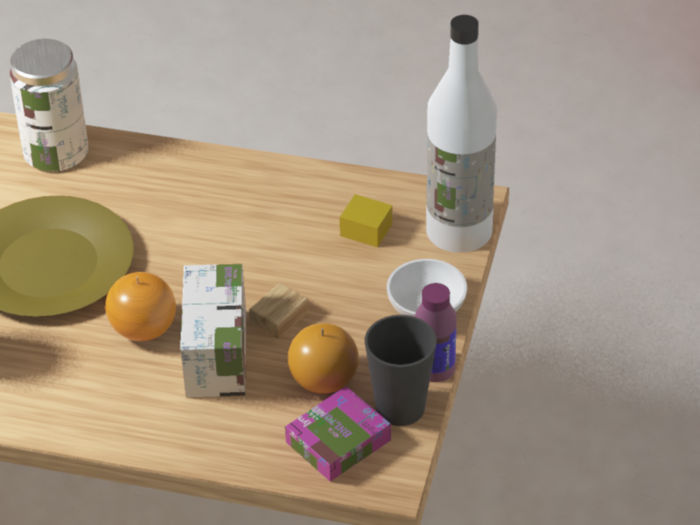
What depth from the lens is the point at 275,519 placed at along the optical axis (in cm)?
292.9

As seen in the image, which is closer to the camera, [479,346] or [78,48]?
[479,346]

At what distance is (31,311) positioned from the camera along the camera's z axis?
2338 mm

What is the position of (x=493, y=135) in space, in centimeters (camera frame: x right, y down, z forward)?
(15.8, -14.0, 231.9)

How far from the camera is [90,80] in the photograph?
3617mm

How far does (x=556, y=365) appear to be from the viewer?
3126mm

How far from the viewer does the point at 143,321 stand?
2.277 metres

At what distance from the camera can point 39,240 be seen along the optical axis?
2.435 metres

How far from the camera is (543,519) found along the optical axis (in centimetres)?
292.1

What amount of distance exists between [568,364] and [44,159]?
3.167 ft

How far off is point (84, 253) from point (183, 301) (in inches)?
8.24

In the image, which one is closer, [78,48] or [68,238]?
[68,238]

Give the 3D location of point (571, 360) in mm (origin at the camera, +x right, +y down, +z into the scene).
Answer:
(329, 145, 3133)

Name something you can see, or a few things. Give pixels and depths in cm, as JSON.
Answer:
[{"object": "block", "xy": [366, 220], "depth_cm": 241.0}, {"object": "box", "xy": [338, 433], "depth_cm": 218.7}]

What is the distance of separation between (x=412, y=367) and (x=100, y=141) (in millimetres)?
607

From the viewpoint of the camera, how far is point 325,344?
7.287ft

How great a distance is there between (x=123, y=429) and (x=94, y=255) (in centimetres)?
26.5
